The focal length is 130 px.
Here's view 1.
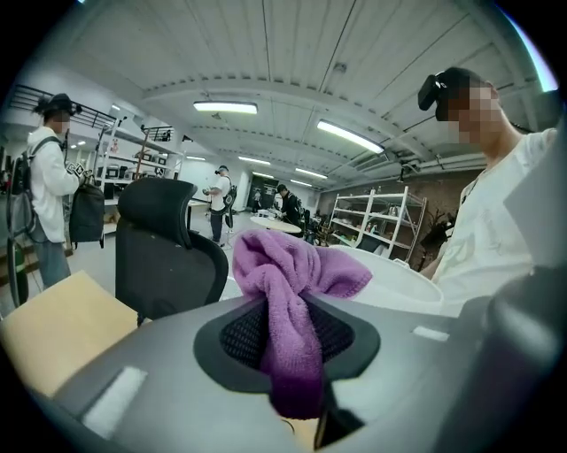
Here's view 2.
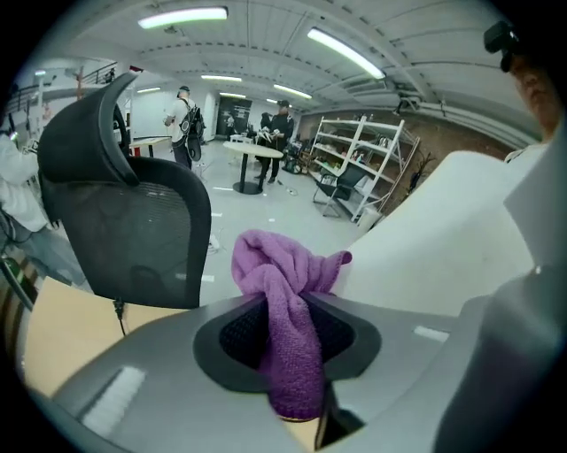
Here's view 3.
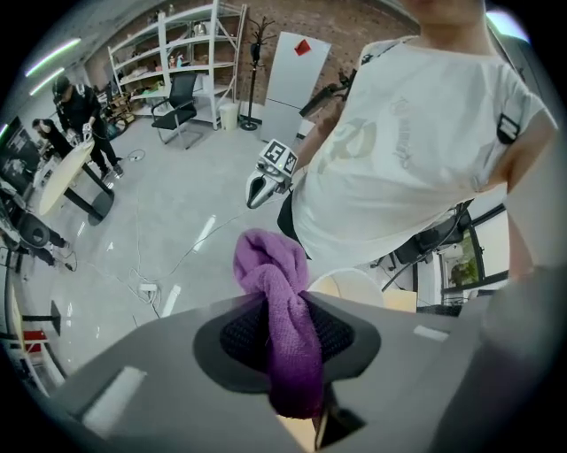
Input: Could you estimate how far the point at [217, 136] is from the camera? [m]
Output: 1.76 meters
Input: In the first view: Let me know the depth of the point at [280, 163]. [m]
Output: 4.88 meters
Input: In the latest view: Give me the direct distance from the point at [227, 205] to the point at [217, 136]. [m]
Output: 1.37 meters
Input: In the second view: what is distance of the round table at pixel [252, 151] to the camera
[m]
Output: 1.70 meters
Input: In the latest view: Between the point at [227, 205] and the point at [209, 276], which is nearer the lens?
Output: the point at [209, 276]
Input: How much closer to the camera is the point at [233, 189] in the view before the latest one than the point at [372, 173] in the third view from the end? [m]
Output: 0.91 meters
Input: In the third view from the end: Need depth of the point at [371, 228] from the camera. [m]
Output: 2.57 meters
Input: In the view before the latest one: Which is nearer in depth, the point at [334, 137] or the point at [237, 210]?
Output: the point at [237, 210]
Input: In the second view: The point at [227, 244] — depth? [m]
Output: 1.32 meters
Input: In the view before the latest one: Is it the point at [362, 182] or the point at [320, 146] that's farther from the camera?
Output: the point at [320, 146]
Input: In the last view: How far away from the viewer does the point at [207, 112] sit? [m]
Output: 1.70 meters
